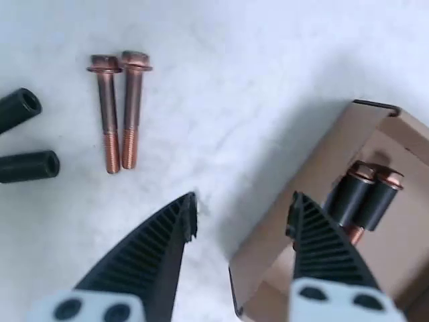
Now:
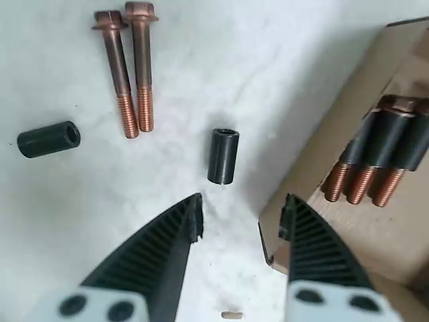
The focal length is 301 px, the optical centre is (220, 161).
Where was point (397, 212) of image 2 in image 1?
hidden
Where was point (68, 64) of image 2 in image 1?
[59, 98]
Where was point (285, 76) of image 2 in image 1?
[263, 132]
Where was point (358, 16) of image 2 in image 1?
[332, 89]
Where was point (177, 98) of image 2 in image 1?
[161, 141]
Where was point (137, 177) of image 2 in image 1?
[112, 211]
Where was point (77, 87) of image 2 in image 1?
[64, 120]
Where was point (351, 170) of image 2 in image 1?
hidden
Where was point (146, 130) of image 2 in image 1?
[128, 167]
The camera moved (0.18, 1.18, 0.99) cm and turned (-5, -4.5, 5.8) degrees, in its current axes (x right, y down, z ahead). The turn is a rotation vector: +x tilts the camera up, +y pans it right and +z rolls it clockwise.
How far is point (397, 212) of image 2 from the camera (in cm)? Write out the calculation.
In image 1: hidden, so can't triangulate
Depth ≈ 21.4 cm
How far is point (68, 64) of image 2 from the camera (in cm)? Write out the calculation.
In image 1: (59, 98)
Lens distortion: small
Without the rotation = (59, 98) rotated by (5, 4.5, -5.8) degrees = (79, 88)
Parallax in y = 88 - 64 = 24 px
Pixels from centre = 88 - 161 = -73 px
Depth = (focal length · move down - pixels from centre · move ahead) / parallax = (301 · 1.18 - (-73) · 0.99) / 24 = (355.18 - (-72.27)) / 24 = 427.45 / 24 = 17.8 cm
